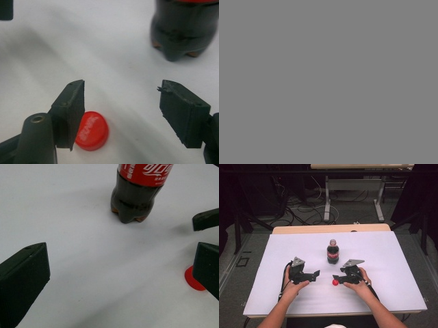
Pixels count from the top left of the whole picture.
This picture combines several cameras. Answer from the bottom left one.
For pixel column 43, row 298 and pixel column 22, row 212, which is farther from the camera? pixel column 22, row 212
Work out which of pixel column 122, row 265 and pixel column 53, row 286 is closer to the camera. pixel column 53, row 286
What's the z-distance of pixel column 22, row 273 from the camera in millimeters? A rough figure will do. 68
